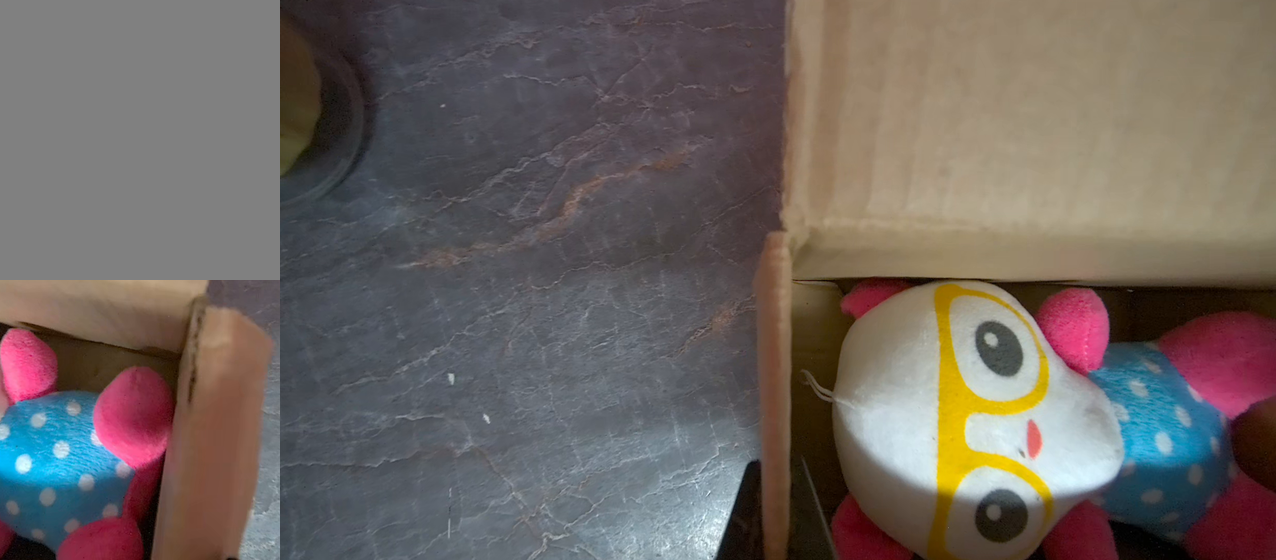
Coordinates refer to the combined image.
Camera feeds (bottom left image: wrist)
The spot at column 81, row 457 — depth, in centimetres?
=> 16.5
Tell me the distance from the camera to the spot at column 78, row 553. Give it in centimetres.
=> 16.0
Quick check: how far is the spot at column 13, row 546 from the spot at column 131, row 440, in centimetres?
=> 9.6
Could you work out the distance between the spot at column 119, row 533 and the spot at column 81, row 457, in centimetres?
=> 3.7
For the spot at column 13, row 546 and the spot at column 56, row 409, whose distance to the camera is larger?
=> spot at column 13, row 546
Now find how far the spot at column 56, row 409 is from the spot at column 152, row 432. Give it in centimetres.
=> 4.9
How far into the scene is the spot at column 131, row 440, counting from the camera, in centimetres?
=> 16.1
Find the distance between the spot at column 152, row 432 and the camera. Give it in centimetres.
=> 16.0
